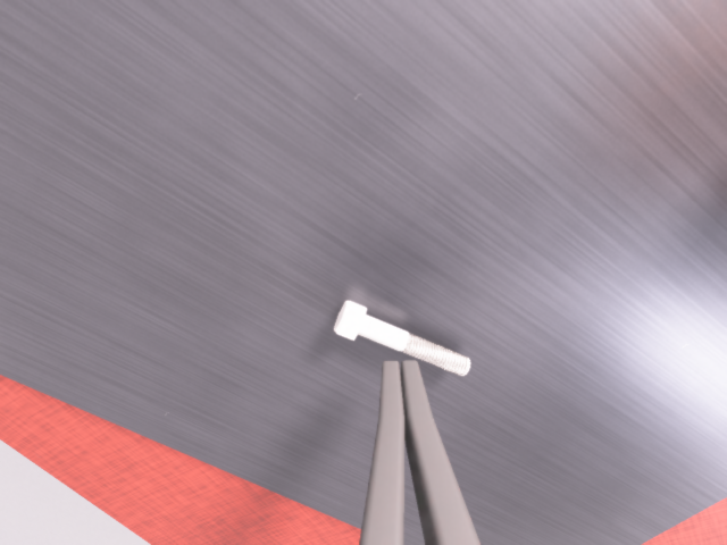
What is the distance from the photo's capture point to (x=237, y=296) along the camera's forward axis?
0.133m

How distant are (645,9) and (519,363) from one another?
121 mm

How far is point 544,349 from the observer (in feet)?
0.462

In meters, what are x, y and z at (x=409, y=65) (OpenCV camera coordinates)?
(0.013, -0.060, 0.100)

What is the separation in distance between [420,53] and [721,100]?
91 millimetres

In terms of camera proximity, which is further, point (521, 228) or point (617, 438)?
point (617, 438)

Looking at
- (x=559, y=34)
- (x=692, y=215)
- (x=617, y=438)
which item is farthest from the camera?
(x=617, y=438)

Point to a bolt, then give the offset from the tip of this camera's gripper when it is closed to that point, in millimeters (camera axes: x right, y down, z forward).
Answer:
(397, 338), offset (0, -11, 9)

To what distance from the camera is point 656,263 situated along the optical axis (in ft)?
0.408

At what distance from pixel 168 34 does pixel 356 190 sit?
69mm

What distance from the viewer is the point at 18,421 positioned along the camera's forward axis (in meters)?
0.168

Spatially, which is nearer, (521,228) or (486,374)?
(521,228)

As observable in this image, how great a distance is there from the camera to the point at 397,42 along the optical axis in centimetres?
9.8

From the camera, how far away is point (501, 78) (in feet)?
0.332

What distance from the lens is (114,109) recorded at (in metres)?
0.106

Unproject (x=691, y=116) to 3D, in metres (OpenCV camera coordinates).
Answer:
(0.099, -0.047, 0.104)

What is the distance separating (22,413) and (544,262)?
24.5 centimetres

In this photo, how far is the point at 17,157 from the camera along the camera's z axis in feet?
0.371
